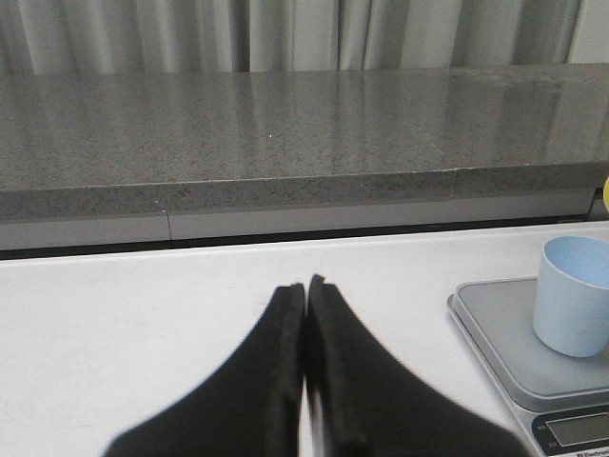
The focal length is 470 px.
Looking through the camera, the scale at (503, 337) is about 42.2 cm away.
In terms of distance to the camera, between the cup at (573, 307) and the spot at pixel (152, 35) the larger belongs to the spot at pixel (152, 35).
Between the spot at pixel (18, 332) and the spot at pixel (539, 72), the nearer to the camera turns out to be the spot at pixel (18, 332).
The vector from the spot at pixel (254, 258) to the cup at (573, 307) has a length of 35.4 cm.
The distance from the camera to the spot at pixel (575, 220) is 68.4 cm.
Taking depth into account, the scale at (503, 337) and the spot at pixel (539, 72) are 89.9 cm apart.
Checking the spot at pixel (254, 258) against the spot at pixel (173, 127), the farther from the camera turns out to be the spot at pixel (173, 127).
